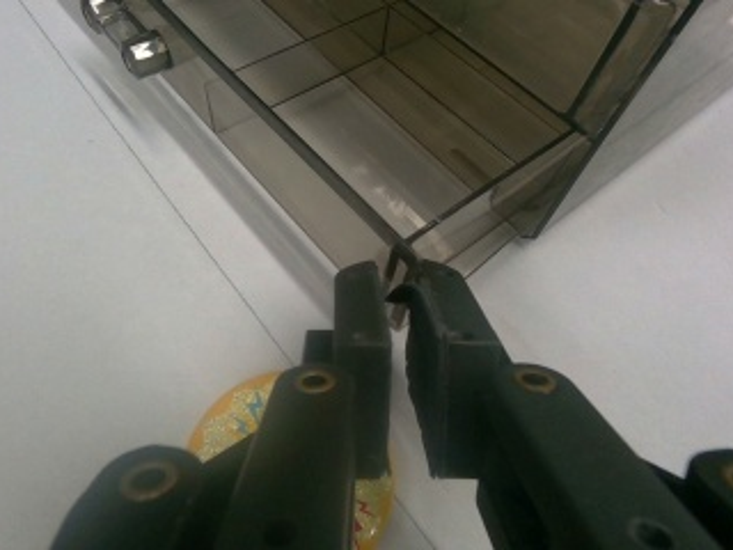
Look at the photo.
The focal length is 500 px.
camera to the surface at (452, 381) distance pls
Around 6.9 cm

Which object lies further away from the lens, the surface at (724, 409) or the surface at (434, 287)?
The surface at (724, 409)

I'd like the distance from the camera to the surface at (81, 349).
Around 11.4 cm

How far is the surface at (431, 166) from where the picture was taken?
Around 15.2 cm

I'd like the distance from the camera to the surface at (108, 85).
Around 15.6 cm

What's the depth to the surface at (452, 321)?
Around 7.4 cm

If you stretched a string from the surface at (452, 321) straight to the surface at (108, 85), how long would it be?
Around 14.3 cm

